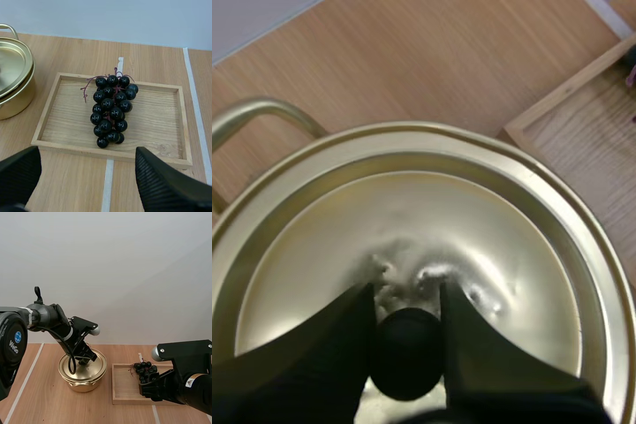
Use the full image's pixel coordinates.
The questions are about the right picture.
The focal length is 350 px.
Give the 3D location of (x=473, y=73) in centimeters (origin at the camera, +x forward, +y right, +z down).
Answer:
(22.5, 3.3, -9.2)

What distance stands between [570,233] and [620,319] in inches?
1.51

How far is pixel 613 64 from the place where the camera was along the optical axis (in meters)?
0.22

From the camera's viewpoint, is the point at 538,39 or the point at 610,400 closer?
the point at 610,400

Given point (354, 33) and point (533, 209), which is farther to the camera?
point (354, 33)

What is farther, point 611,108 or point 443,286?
point 611,108

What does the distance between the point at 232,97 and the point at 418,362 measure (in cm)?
20.1

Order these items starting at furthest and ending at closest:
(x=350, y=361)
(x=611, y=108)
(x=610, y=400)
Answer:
(x=611, y=108), (x=610, y=400), (x=350, y=361)

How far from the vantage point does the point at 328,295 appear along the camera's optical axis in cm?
13.8

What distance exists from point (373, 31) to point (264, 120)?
91mm

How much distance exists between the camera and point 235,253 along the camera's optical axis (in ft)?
0.43

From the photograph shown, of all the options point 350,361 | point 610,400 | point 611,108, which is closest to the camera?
point 350,361

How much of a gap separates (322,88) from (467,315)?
183mm

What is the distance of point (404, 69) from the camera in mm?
225

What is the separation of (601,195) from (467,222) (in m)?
0.11

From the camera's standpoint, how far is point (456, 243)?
0.14 meters

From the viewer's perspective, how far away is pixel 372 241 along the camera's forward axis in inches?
5.48

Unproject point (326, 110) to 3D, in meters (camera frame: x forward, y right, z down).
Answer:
(0.219, -0.061, -0.064)

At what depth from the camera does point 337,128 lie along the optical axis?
21.7 cm

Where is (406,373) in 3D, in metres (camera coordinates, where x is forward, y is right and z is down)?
(0.107, -0.005, 0.051)

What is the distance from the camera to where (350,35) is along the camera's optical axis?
0.23 metres

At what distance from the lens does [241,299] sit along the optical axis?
0.442 ft

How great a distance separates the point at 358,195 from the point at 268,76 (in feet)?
0.44
